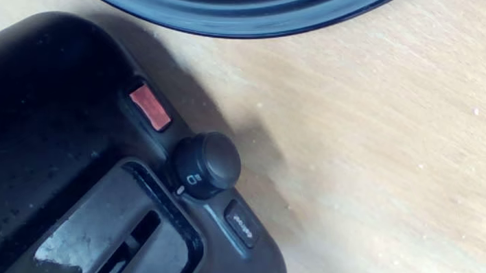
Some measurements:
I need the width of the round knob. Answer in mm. Something like 37 millimetres.
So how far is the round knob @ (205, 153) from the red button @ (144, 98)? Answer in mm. That's roughly 47 millimetres.
